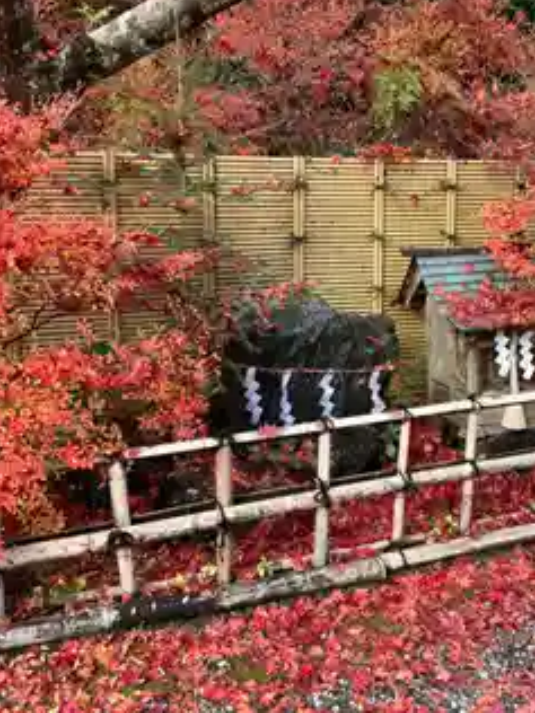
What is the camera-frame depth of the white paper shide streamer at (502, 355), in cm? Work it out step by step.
Edges: (503, 332), (503, 378)
Physical size parallel to the image plane ≈ 33.7 cm
Apparent size = 378 - 332 = 46 px
Focal length ≈ 730 px
Depth = focal length · physical size / apparent size = 730 · 33.7 / 46 = 534.8 cm
